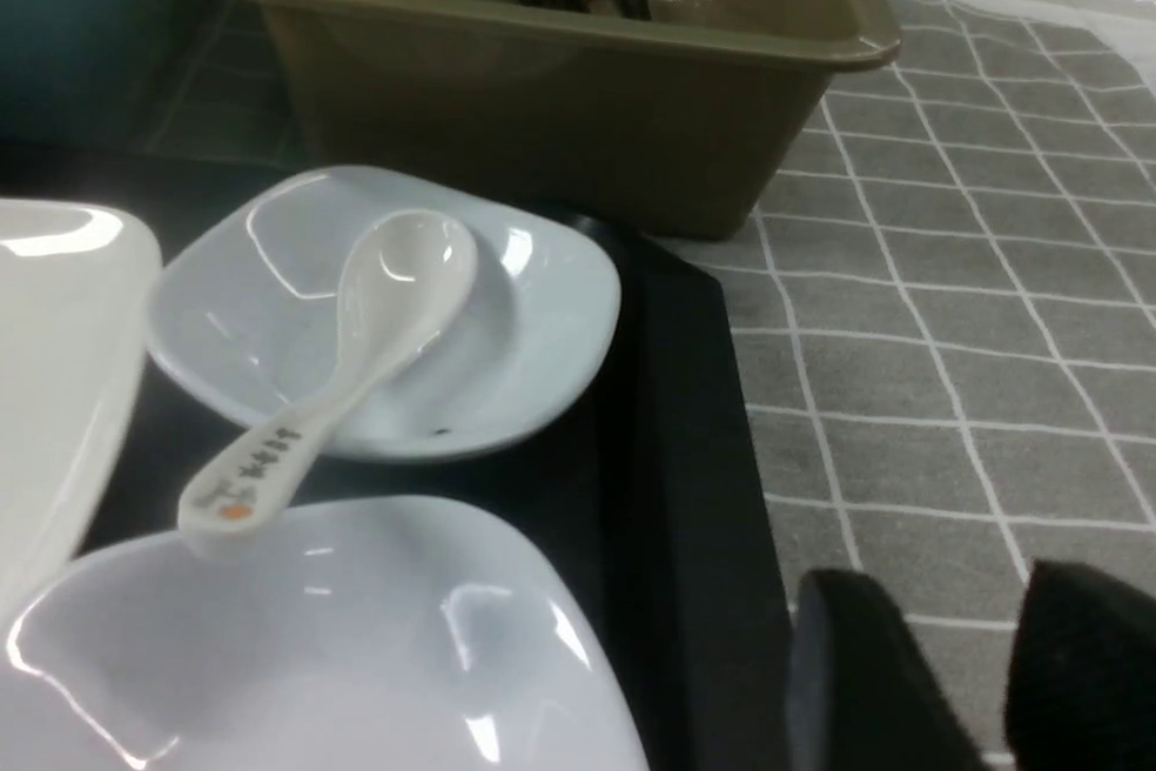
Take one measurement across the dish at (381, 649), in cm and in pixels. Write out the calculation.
True size ≈ 12.1 cm
Edges: (2, 633), (591, 633)
Apparent size = 591 - 2 = 589 px
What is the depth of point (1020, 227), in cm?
45.3
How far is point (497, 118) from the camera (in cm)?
36.4
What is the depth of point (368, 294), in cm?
33.2
